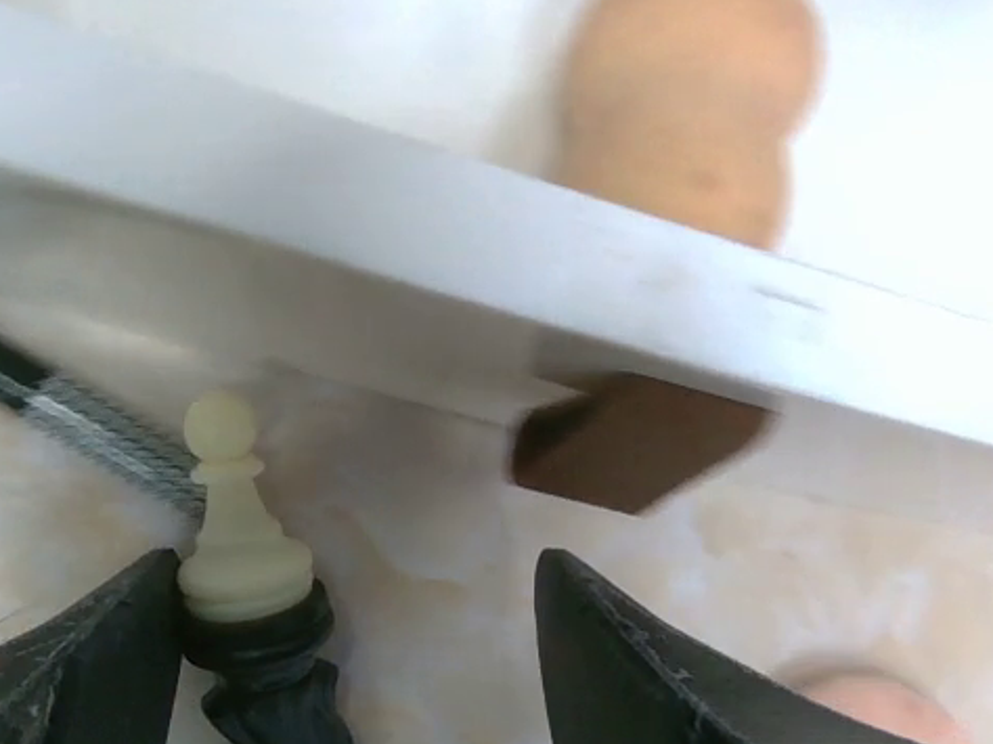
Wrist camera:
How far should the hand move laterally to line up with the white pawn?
0.6 in to the left
